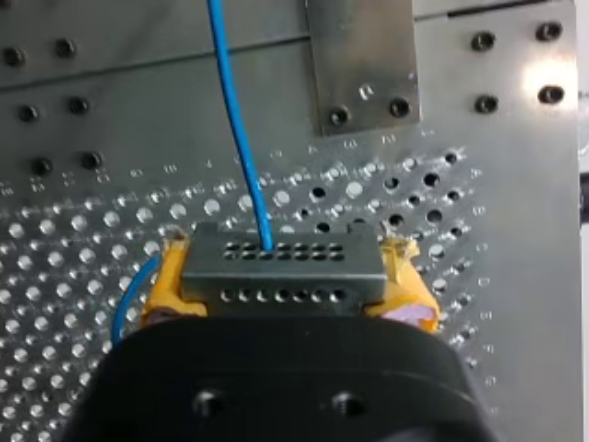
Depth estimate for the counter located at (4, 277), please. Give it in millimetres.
363
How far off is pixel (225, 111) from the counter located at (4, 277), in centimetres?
18.6
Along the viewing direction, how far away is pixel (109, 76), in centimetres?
32.5
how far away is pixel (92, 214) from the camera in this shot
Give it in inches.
13.6
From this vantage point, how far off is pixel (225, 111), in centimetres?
32.1
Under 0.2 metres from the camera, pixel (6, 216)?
no
